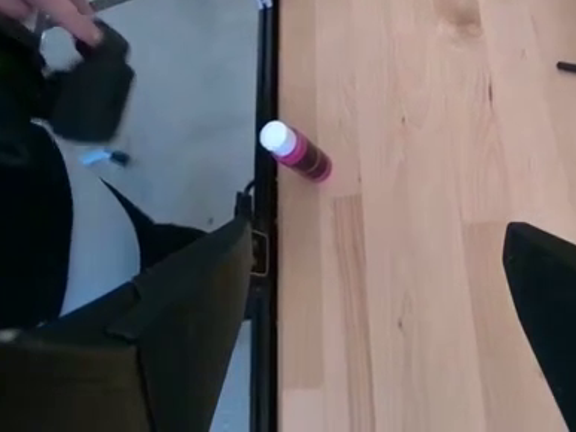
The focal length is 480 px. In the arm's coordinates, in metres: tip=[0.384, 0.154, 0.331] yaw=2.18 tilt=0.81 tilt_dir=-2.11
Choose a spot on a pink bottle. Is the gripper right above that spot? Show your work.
Pink bottle: at (290, 148)
Spot straight below the gripper: (509, 316)
Error right in the picture ≈ -0.164 m
Error up in the picture ≈ 0.142 m
Picture right, in the arm's axes = (cos(yaw), sin(yaw)) = (cos(2.18), sin(2.18)) = (-0.572, 0.820)
Picture up, in the arm's axes = (-sin(yaw), cos(yaw)) = (-0.820, -0.572)
Move = error right × picture right + error up × picture up = -0.164 × (-0.572, 0.820) + 0.142 × (-0.820, -0.572) = (-0.023, -0.216) m
Target = tip + move = (0.384, 0.154) + (-0.023, -0.216) = (0.361, -0.062) m
Length of the move = √((-0.023)² + (-0.216)²) = 0.217 m
Lined up (within 0.02 m)? 0.217 ≥ 0.02, so no
